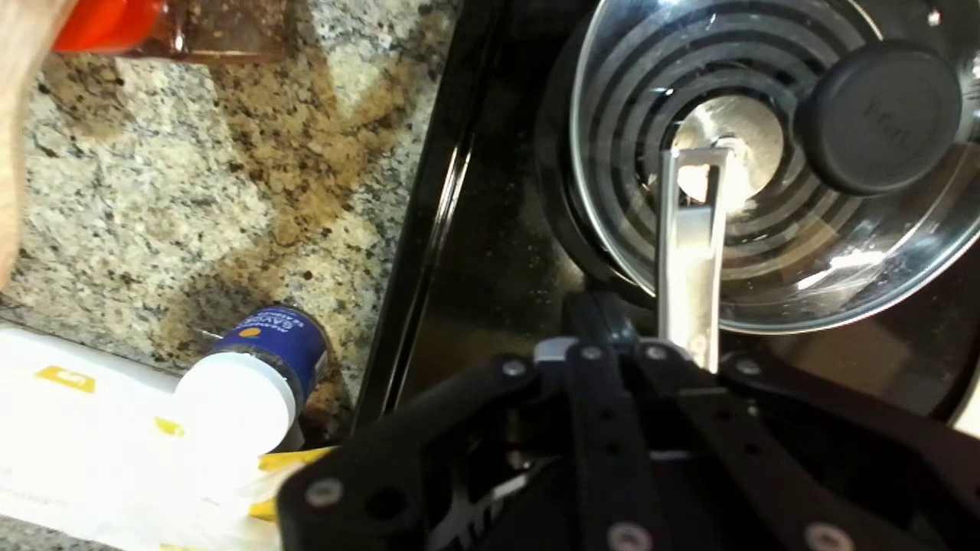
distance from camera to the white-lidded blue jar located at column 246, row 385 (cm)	32
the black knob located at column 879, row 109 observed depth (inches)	8
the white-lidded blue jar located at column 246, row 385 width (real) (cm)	7
